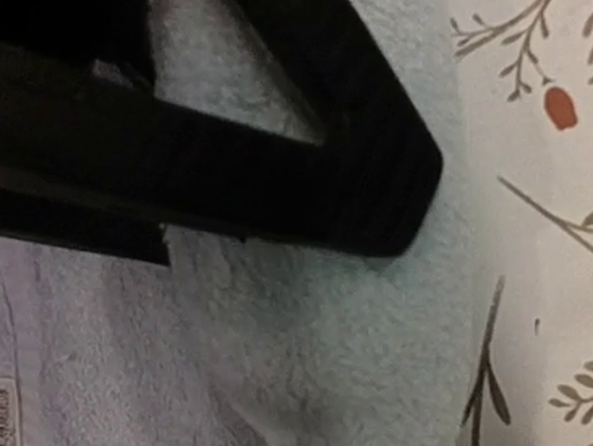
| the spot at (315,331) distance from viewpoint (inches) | 2.9 |
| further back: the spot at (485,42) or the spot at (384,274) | spot at (485,42) |
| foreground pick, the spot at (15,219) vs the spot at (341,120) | spot at (341,120) |
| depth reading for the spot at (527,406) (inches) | 3.6 |
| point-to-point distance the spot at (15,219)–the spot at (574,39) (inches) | 4.3 |
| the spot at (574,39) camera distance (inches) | 3.5 |
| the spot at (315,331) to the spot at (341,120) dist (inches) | 1.1 |
